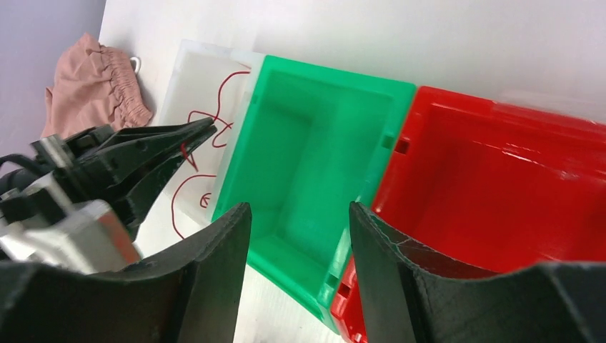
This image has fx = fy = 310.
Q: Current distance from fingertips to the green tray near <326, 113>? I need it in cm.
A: Approx. 15.7 centimeters
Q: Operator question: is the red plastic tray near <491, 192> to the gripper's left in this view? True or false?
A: False
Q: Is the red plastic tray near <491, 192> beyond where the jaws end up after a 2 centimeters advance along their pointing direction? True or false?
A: True
